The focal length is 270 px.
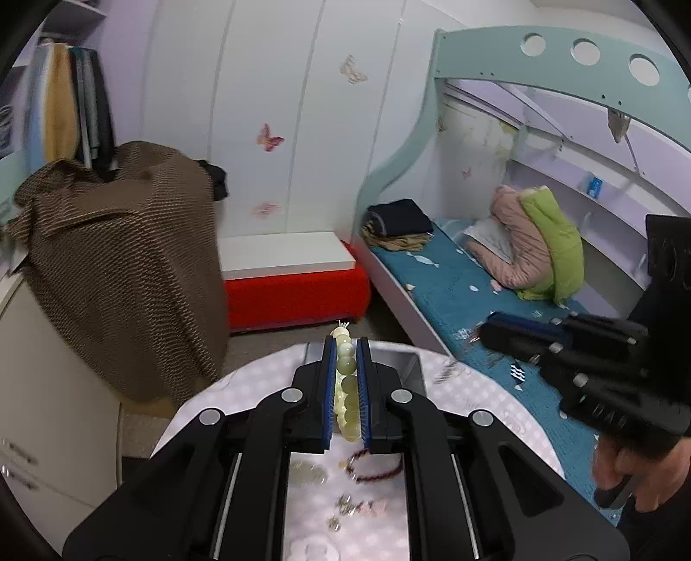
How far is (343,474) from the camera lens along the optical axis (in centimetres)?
23.8

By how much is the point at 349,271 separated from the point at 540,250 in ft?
3.095

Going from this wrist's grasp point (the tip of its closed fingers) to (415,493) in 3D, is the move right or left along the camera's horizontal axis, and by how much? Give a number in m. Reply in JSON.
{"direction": "right", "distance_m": 0.016}

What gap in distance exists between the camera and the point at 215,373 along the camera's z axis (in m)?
0.613

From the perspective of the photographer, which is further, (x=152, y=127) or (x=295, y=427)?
(x=152, y=127)

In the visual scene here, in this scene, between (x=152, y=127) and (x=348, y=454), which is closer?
(x=348, y=454)

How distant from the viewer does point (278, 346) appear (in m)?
1.204

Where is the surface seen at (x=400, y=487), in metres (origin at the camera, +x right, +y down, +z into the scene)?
(0.062, 0.241, 0.229)

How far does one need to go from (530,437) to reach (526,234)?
1.091 meters

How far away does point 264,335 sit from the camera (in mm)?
1234

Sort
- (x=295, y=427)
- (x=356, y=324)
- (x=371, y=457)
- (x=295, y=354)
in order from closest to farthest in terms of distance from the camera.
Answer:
(x=295, y=427) → (x=371, y=457) → (x=295, y=354) → (x=356, y=324)

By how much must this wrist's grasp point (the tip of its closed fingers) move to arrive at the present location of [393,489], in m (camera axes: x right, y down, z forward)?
(0.054, 0.206, 0.096)

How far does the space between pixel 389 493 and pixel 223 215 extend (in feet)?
4.157

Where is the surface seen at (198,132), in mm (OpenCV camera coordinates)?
(-641, -628, 892)

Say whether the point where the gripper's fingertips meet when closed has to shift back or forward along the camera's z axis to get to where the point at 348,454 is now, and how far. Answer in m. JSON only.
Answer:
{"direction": "forward", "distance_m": 0.130}

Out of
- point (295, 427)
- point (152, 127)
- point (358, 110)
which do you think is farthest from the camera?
point (358, 110)

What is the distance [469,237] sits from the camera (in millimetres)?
1373

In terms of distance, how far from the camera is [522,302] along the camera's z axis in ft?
3.618

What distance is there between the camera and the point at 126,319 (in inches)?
18.46

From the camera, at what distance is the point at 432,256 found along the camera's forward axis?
1.298m

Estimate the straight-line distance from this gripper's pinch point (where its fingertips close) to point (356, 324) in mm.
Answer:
1306

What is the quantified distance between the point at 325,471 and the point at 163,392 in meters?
0.677

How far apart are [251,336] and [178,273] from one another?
778 mm

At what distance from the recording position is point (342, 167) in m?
1.247

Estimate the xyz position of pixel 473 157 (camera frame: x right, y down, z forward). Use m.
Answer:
(0.820, -0.774, 1.439)

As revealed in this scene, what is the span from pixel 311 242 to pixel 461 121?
3.749 ft
